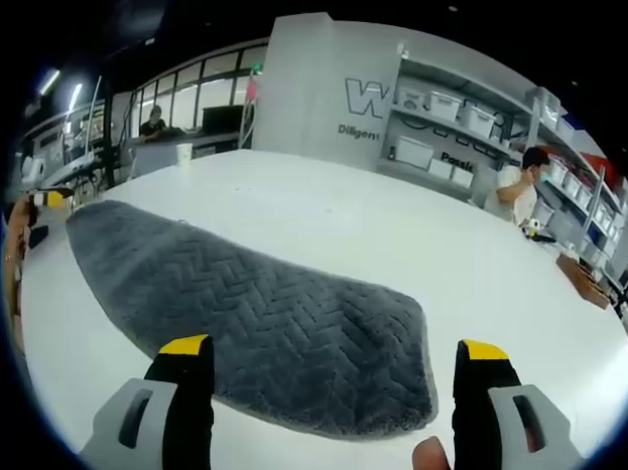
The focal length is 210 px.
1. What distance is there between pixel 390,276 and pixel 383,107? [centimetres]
distance from pixel 390,276 to pixel 383,107 is roughly 255.6 centimetres
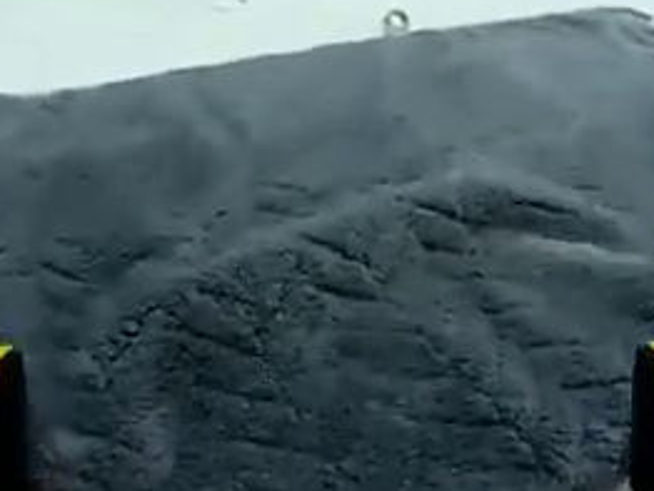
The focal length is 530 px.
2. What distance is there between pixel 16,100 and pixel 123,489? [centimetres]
distance from pixel 16,100 to pixel 123,489 is roughly 24.4 centimetres
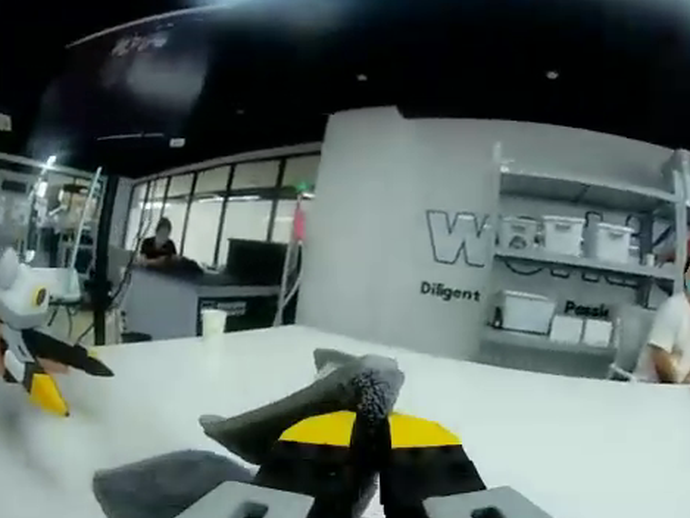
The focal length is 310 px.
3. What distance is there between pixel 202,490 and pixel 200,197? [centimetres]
distance from pixel 202,490 to pixel 200,197 is roughly 534.9 centimetres
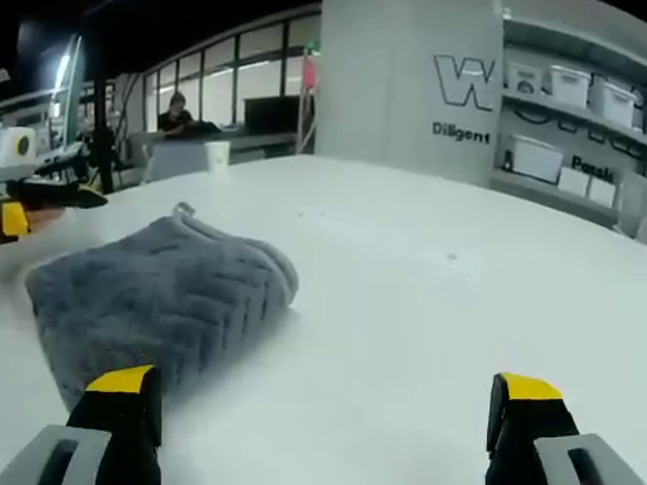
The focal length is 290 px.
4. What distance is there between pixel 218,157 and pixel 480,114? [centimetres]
distance from pixel 218,157 to pixel 480,114 is roughly 226.4 centimetres
